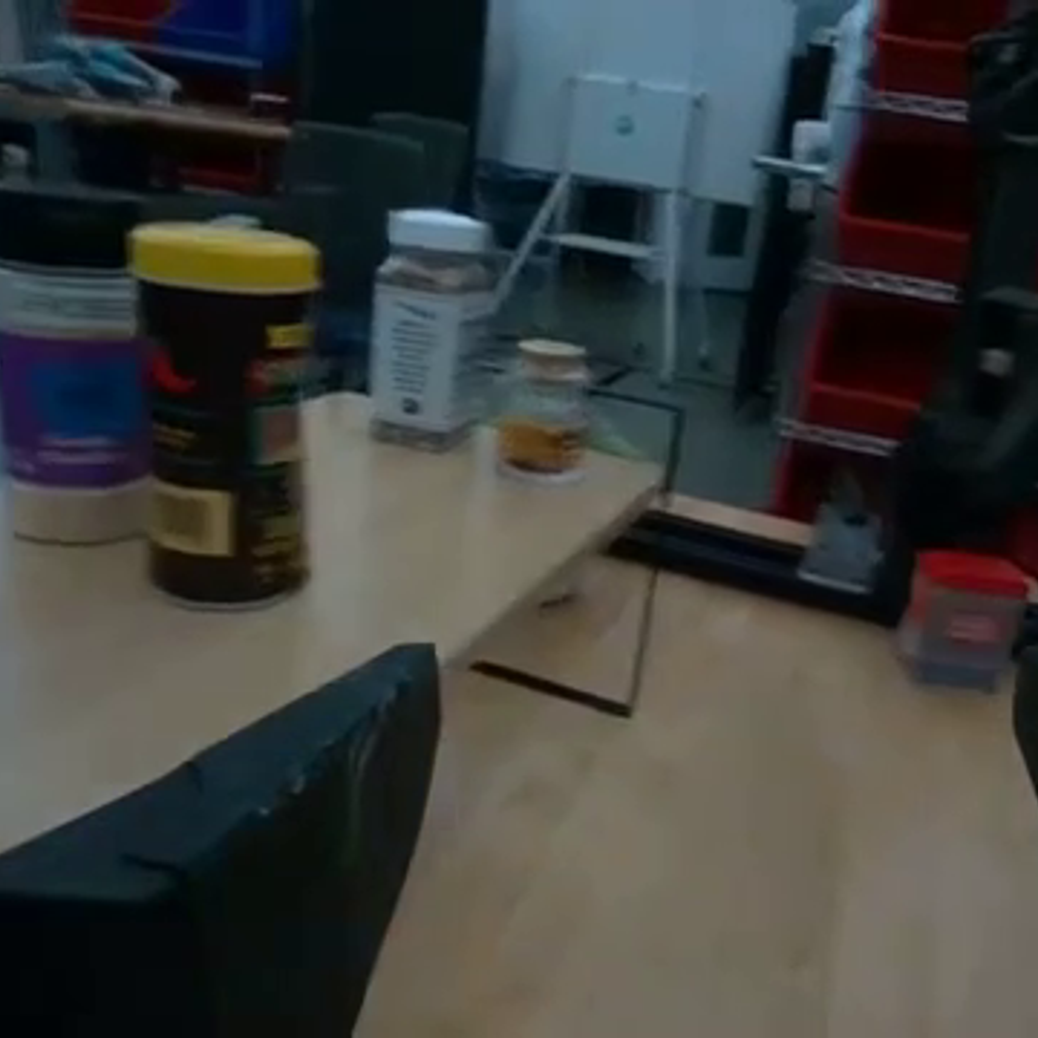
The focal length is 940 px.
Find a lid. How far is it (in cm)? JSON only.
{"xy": [211, 258], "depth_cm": 24.7}
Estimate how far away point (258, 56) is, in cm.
403.0
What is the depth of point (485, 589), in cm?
32.2
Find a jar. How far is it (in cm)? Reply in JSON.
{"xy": [543, 422], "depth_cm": 41.9}
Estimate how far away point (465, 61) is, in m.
4.014
